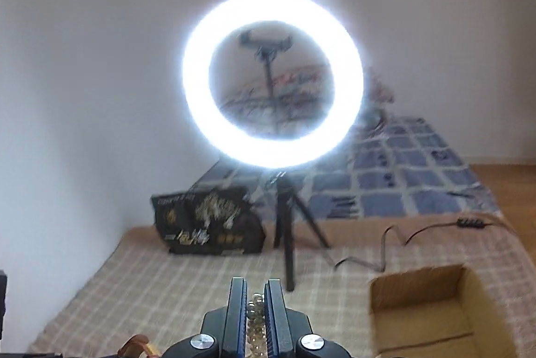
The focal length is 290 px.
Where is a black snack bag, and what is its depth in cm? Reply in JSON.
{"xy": [215, 221], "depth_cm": 58.8}
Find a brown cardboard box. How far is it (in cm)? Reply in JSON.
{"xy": [438, 318], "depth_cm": 33.4}
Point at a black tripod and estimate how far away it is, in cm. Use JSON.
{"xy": [267, 49], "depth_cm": 33.5}
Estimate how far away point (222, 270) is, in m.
0.573
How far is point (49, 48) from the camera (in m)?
0.484
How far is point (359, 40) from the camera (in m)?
1.267
